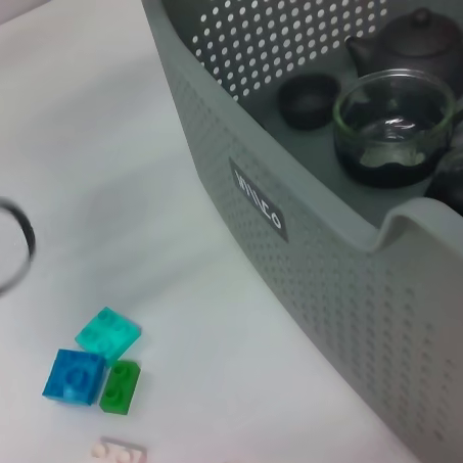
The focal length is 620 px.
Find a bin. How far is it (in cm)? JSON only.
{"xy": [299, 245], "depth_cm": 29.0}
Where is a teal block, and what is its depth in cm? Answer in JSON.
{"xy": [108, 332], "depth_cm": 40.3}
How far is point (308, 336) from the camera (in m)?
0.36
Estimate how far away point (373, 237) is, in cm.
21.2
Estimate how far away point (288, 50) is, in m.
0.48
